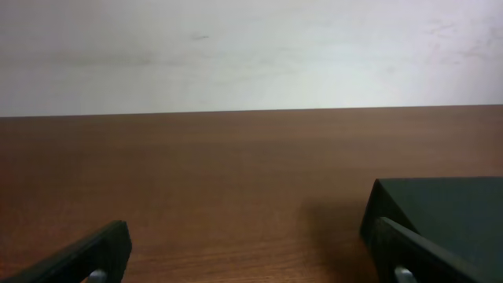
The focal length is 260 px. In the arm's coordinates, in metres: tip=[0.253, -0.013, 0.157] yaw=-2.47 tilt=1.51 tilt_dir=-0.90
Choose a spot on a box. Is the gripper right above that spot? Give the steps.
Box: at (449, 212)
Going straight down, the gripper lands: below the image
Offset right in the image ≈ 0.179 m
Offset up in the image ≈ 0.101 m
Image right, in the arm's axes = (cos(yaw), sin(yaw)) = (cos(-2.47), sin(-2.47)) = (-0.783, -0.622)
Image up, in the arm's axes = (-sin(yaw), cos(yaw)) = (0.622, -0.783)
Move = offset right · image right + offset up · image up = 0.179 · (-0.783, -0.622) + 0.101 · (0.622, -0.783) = (-0.077, -0.190) m
Goal = tip + move = (0.253, -0.013) + (-0.077, -0.190) = (0.176, -0.203) m
Length of the move = √((-0.077)² + (-0.190)²) = 0.205 m
Lined up (within 0.02 m)? 0.205 ≥ 0.02, so no
